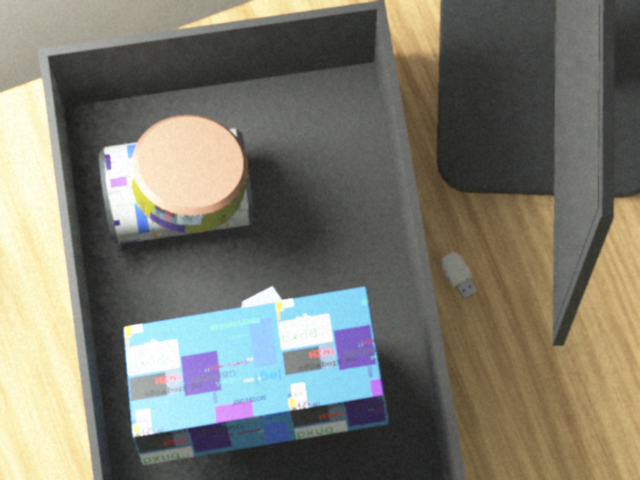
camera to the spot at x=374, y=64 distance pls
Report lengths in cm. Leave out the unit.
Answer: 198
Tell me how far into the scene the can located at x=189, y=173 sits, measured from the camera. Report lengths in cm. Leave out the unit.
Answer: 183
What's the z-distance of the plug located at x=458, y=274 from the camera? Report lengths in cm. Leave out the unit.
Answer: 192
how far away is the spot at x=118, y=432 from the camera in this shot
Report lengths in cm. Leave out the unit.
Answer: 190
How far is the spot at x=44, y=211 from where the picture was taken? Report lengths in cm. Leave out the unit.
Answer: 195
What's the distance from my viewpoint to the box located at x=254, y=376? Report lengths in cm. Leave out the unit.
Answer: 177
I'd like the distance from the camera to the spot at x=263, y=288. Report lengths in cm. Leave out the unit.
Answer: 193
